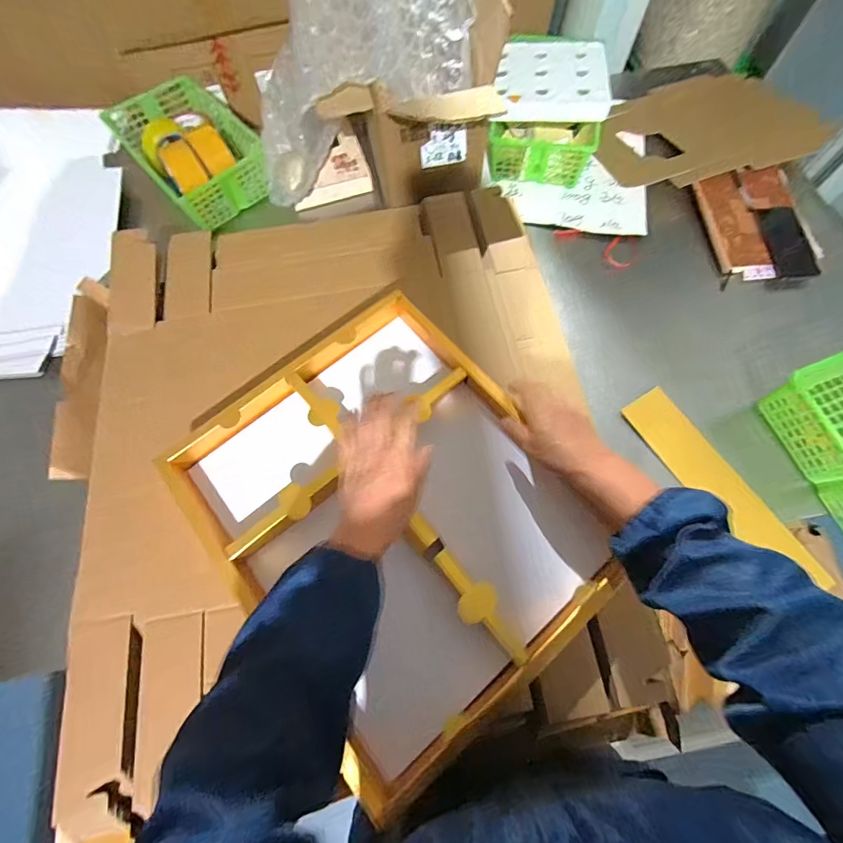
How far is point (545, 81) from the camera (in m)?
0.794
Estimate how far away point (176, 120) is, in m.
0.805
